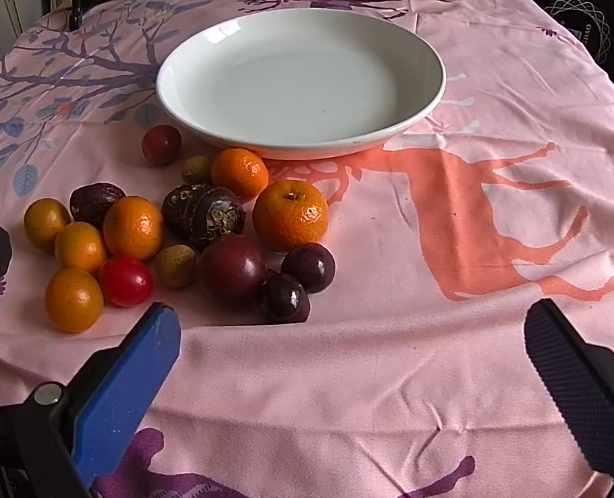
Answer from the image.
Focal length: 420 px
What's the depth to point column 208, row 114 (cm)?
33 centimetres.
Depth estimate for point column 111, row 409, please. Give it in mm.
78 millimetres.
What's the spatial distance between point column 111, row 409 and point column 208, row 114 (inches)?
12 inches.
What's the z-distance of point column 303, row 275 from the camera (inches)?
9 inches.
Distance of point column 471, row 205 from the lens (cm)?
27 centimetres.
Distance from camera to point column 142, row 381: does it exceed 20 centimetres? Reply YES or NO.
NO.
